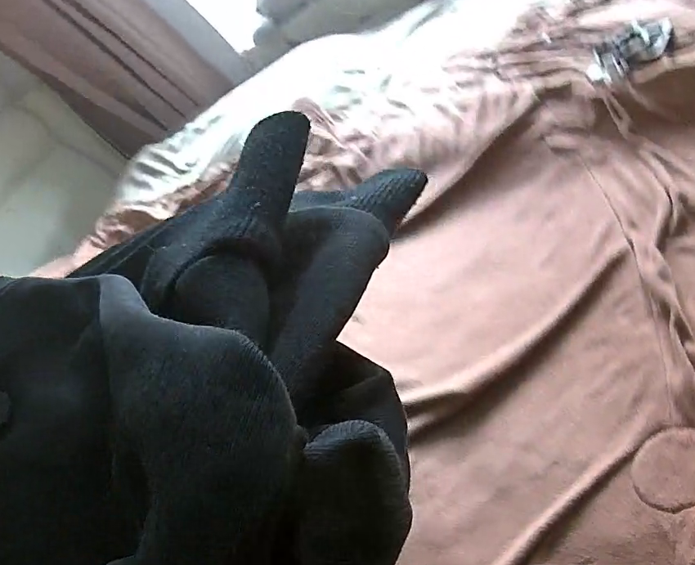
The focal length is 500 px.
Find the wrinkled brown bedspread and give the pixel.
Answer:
(635, 370)

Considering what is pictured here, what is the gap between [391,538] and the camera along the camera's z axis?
0.241ft

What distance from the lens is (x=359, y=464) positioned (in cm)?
7.5

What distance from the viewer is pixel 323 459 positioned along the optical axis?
0.075 m

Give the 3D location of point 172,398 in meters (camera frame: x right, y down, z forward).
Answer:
(-0.026, 0.018, 0.074)

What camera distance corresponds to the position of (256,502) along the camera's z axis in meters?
0.067

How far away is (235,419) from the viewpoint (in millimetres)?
71

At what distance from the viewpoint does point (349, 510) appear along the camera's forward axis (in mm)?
73

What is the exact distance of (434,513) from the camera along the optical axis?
238 mm

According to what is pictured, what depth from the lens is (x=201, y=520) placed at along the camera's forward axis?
0.065m
